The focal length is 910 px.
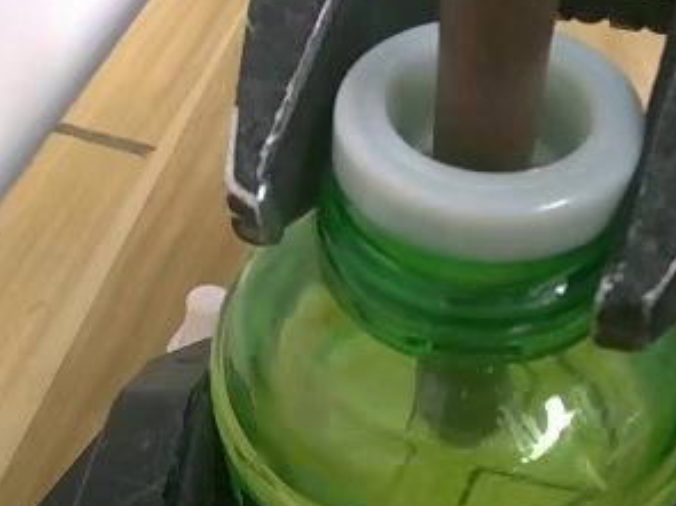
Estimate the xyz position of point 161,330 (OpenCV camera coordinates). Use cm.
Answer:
(-5.9, 2.6, 30.4)

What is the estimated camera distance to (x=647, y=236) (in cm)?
6.1

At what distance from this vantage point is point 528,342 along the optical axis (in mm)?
64

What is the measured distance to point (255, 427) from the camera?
0.071 m

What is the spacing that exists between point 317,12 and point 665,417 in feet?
0.134

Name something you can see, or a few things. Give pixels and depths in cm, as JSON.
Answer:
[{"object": "green liquid bottle", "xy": [461, 463], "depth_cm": 6.6}]

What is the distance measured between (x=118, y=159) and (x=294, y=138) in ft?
1.059

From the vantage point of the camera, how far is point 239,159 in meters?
0.071

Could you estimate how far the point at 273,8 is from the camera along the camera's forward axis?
0.071 meters

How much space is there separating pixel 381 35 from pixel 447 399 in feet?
0.099

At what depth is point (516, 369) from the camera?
0.213 feet

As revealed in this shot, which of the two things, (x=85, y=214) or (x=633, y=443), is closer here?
(x=633, y=443)

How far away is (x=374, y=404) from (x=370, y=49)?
28 mm

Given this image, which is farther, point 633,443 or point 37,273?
point 37,273

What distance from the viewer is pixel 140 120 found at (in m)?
0.402

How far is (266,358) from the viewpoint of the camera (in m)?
0.071

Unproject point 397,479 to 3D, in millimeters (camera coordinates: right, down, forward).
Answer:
(4, 17, 67)
